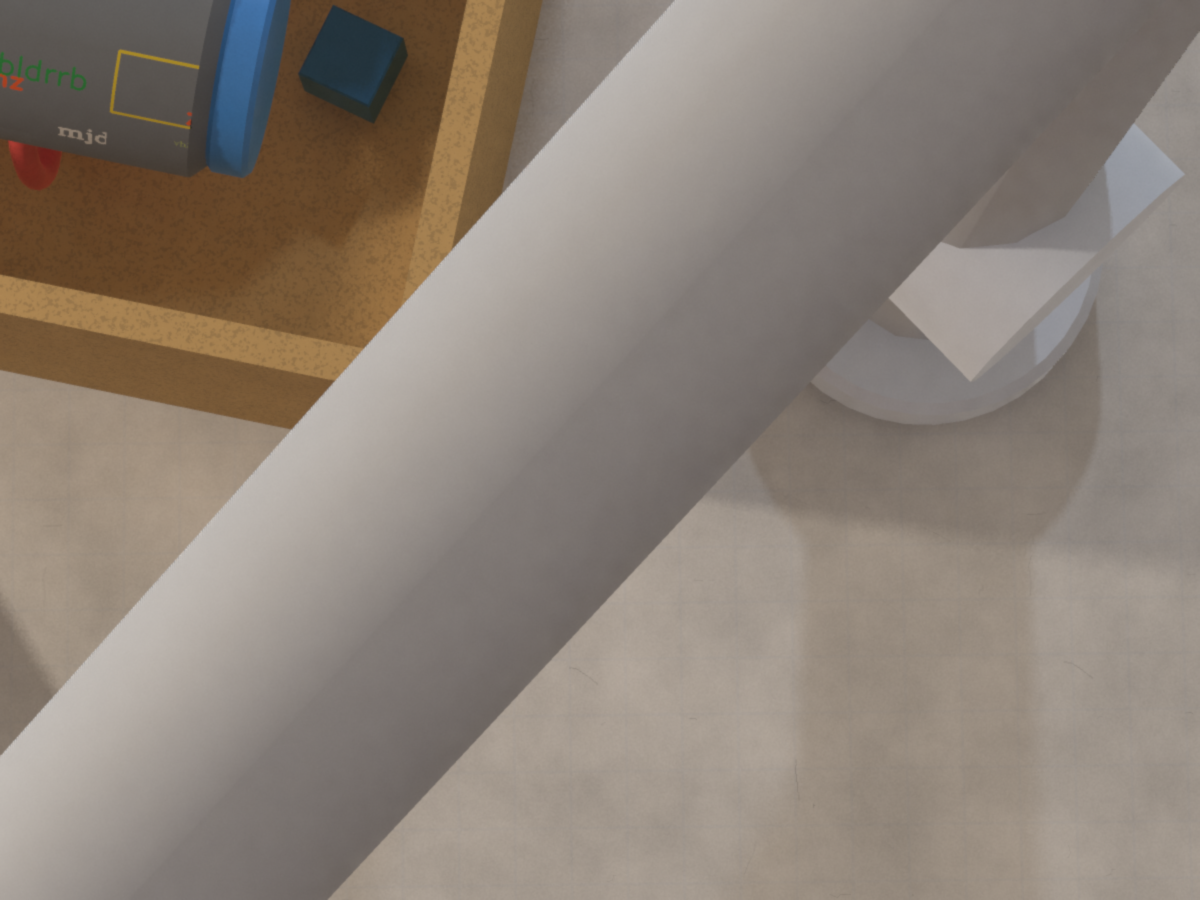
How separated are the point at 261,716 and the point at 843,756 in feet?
1.99

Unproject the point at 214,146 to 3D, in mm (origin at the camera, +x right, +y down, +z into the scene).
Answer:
(-131, -103, 1198)

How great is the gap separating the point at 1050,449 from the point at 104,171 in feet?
1.25

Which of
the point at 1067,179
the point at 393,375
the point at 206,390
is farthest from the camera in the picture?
the point at 206,390

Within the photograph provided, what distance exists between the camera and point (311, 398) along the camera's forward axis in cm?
125.3

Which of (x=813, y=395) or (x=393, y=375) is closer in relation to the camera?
(x=393, y=375)

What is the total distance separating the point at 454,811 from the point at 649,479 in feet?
1.99

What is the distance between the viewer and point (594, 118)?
75.2 cm

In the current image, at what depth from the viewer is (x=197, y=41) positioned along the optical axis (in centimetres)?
117.7

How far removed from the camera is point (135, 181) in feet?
4.50

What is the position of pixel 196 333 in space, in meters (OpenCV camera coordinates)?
(-0.136, -0.039, 1.194)

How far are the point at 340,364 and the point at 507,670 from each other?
1.420ft

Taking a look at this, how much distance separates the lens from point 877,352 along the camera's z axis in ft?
4.36

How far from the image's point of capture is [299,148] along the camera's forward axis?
1372mm

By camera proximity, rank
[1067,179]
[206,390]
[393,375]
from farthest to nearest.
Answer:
[206,390]
[1067,179]
[393,375]

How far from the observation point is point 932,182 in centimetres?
73.7

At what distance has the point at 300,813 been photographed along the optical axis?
0.77 metres

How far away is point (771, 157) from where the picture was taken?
28.65 inches

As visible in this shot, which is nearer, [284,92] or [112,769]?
[112,769]

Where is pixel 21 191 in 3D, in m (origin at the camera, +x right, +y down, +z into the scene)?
(-0.224, -0.100, 1.371)

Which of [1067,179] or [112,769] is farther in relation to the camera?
[1067,179]

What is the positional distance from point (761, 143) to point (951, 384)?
60.8 centimetres
